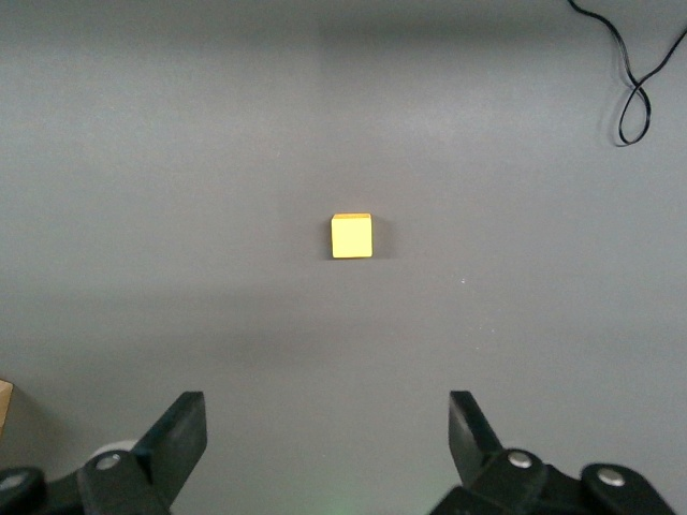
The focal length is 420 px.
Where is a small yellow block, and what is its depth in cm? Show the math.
Location: (351, 227)
Edge pixels: (352, 214), (352, 256)
Size in the image = 256 - 214 = 42 px
Real size ≈ 5.4 cm
Distance = focal length · real size / size in the image = 420 · 5.4 / 42 = 54.0 cm
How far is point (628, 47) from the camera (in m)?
0.516
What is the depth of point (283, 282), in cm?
59.5
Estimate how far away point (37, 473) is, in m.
0.102
